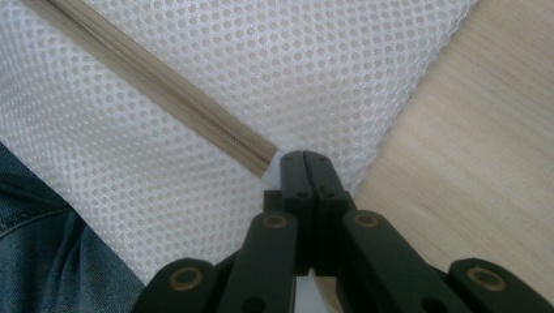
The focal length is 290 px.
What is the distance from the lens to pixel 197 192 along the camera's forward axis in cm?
9.9

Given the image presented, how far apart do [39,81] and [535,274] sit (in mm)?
212

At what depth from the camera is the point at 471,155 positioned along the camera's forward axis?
0.346 feet

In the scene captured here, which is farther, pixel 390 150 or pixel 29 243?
pixel 29 243

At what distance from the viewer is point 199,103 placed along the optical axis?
10.0cm

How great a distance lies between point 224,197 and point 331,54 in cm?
6.7

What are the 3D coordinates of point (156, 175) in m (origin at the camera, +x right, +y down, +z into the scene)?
(-0.043, 0.007, 0.101)

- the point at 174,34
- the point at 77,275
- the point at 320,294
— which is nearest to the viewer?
the point at 320,294

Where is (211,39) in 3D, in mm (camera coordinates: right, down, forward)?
(-27, -48, 117)

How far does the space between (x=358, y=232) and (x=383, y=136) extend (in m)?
0.055

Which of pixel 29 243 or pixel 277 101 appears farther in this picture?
pixel 29 243

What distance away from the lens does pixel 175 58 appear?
4.15 inches

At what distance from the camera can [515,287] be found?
0.050 m

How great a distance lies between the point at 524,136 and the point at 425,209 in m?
0.044

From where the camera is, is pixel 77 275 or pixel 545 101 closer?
pixel 545 101

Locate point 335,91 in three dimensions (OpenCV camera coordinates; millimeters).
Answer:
(22, -24, 107)

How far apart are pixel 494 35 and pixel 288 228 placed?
108 mm

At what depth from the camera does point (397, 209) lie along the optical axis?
10.9 centimetres

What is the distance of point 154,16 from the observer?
0.392 ft

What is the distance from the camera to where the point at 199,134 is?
0.323 ft

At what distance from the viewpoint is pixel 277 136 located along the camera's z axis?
0.097 m

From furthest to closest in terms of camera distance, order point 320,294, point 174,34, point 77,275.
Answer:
point 77,275 → point 174,34 → point 320,294
